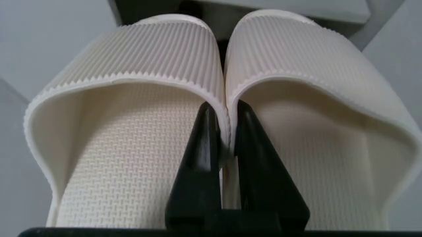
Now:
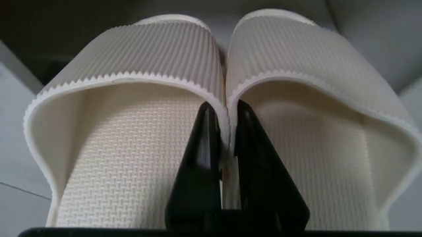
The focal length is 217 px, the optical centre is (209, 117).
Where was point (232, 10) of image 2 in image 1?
out of view
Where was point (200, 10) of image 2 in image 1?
out of view
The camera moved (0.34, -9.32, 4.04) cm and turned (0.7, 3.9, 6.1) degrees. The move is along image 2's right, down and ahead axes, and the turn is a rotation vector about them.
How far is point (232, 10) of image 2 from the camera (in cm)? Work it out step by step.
In image 1: out of view, so can't triangulate
Depth ≈ 25.1 cm
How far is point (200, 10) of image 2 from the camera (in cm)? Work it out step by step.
In image 1: out of view, so can't triangulate
Depth ≈ 24.9 cm
